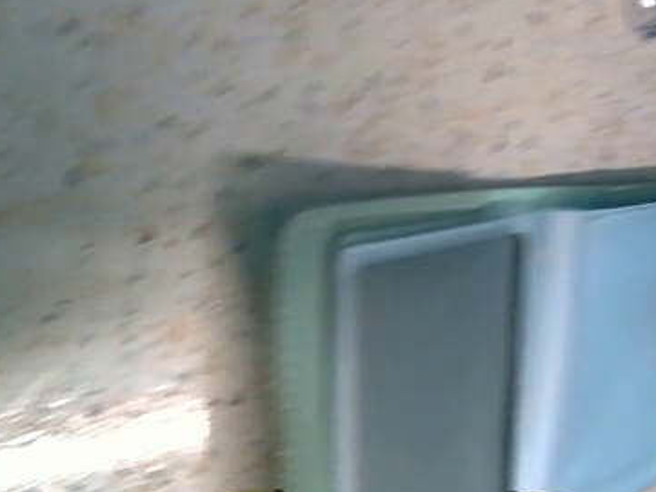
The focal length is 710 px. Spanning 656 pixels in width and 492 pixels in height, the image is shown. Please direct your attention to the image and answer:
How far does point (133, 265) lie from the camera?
0.407ft

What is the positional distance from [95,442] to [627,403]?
5.79 inches

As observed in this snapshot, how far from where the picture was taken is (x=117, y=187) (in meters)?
0.120

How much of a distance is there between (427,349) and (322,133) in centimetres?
5.0

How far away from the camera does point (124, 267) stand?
12.3 cm

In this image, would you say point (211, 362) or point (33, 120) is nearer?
point (33, 120)

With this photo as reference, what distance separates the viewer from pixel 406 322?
5.59 inches

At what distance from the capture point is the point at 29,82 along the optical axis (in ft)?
0.361

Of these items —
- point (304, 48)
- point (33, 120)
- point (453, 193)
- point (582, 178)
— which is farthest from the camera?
point (582, 178)

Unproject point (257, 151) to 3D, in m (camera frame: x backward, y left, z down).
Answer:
(-0.132, 0.013, -0.017)

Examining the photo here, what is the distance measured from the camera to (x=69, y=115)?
0.114 m

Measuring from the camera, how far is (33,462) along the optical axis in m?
0.122

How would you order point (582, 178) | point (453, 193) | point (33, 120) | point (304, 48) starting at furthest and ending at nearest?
point (582, 178) → point (453, 193) → point (304, 48) → point (33, 120)

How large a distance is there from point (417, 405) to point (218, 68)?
79mm

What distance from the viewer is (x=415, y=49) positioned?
0.145m

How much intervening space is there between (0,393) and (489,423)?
0.105 metres

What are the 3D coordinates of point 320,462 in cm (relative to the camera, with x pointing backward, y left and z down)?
(-13.9, 0.1, 4.3)

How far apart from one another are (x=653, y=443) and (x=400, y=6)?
158mm

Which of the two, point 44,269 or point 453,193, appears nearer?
point 44,269

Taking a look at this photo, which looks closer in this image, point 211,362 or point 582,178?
point 211,362

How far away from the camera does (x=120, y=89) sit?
11.7 centimetres

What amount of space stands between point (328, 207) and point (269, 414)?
44 millimetres

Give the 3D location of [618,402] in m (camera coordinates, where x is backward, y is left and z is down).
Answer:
(-0.195, -0.083, 0.045)
